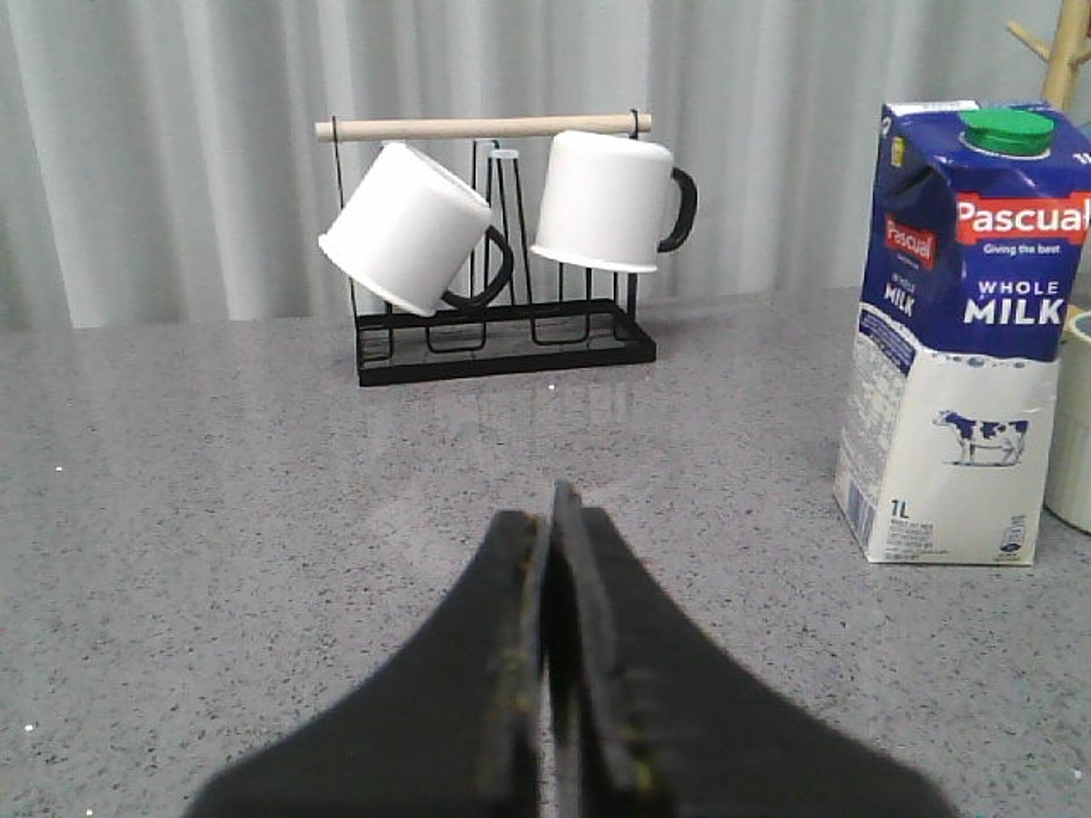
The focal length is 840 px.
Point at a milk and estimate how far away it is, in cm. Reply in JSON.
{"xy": [979, 229], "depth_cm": 32.4}
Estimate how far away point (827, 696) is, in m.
0.323
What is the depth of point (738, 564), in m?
0.402
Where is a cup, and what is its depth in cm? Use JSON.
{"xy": [607, 183], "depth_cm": 55.8}
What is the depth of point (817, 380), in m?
0.618
